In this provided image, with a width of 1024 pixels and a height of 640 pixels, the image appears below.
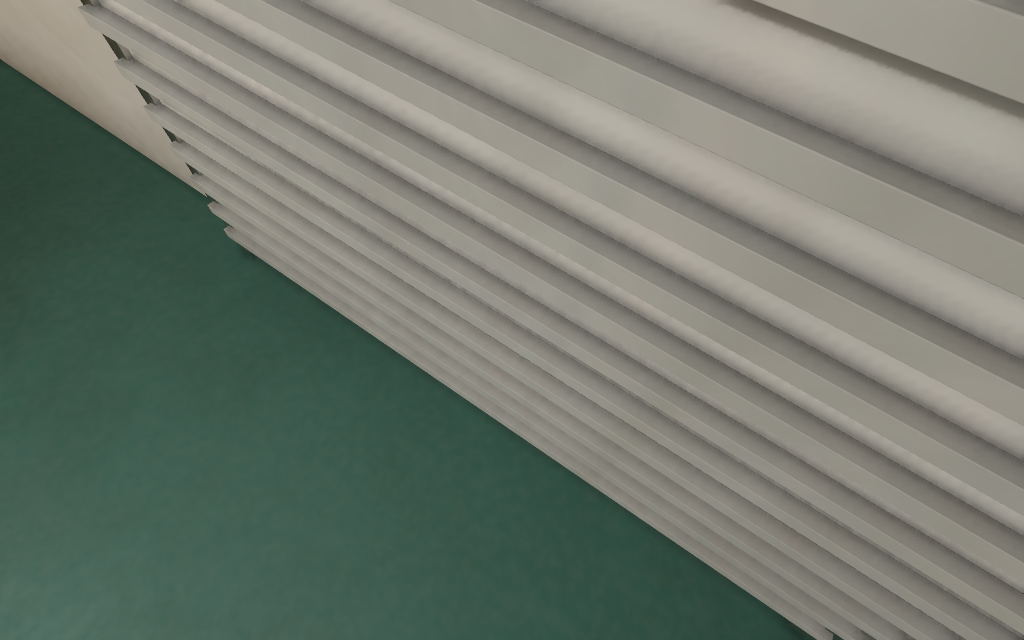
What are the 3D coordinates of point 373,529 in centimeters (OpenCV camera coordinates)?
(-51.1, 77.2, 163.0)

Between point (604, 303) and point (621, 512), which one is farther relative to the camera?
point (621, 512)

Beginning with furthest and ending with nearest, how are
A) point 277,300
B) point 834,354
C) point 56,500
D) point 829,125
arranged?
point 277,300 → point 56,500 → point 834,354 → point 829,125

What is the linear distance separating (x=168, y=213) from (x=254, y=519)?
5.454ft

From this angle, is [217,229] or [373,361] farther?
[217,229]

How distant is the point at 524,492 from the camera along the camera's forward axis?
1.751 metres

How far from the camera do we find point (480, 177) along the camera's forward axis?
0.837m

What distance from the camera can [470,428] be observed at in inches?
73.25

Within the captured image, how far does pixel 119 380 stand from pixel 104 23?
4.313 feet

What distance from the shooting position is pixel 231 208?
173.5cm

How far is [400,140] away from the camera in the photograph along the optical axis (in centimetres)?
86.8

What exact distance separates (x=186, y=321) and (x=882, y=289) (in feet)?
7.858

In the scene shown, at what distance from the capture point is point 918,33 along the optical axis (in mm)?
371

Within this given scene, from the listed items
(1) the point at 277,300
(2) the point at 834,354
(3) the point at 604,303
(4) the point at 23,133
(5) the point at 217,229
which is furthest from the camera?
(4) the point at 23,133

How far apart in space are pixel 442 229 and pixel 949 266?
832 mm

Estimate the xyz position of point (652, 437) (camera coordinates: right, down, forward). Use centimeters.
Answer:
(35.7, 29.8, 112.2)

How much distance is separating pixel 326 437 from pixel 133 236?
4.867 feet

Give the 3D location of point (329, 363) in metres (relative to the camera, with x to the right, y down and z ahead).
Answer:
(-0.803, 0.191, 1.945)

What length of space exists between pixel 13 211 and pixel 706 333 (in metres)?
3.191

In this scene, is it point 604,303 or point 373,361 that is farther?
point 373,361

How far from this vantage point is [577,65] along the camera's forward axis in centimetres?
55.4

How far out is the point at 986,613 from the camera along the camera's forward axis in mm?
946

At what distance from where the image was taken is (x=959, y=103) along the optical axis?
423 mm
